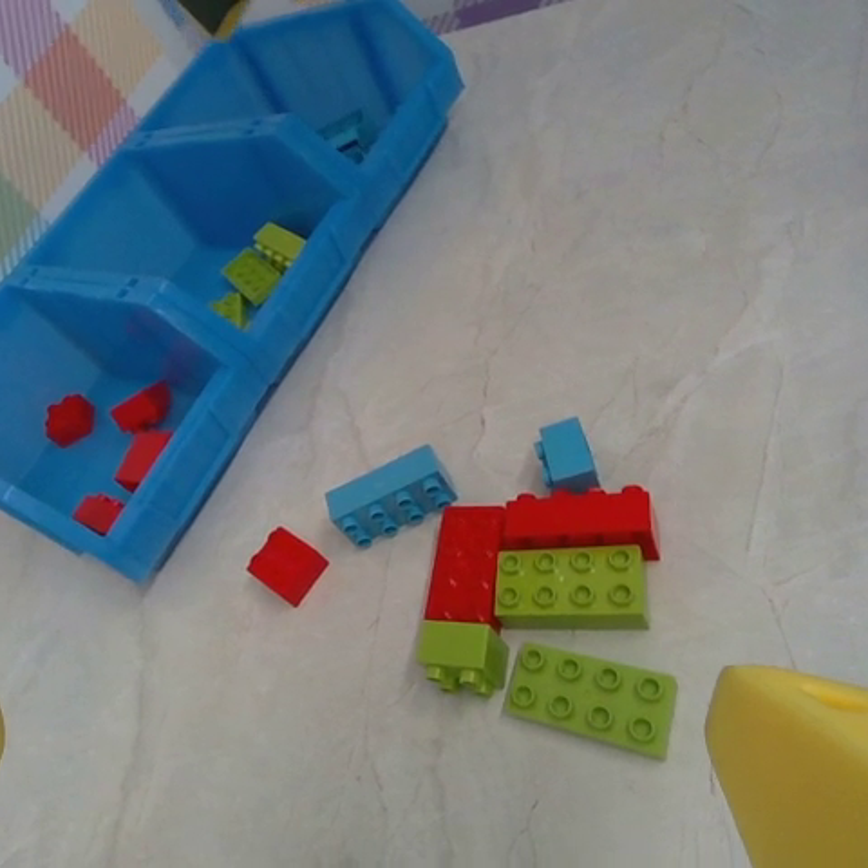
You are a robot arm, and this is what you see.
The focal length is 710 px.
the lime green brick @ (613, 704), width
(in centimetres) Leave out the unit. 3.0
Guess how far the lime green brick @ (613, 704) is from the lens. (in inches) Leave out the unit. 11.2
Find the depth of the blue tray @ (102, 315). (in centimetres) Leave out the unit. 48.8
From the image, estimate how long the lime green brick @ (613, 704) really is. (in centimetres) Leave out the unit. 6.4
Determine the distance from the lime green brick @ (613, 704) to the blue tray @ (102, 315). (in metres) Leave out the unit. 0.393
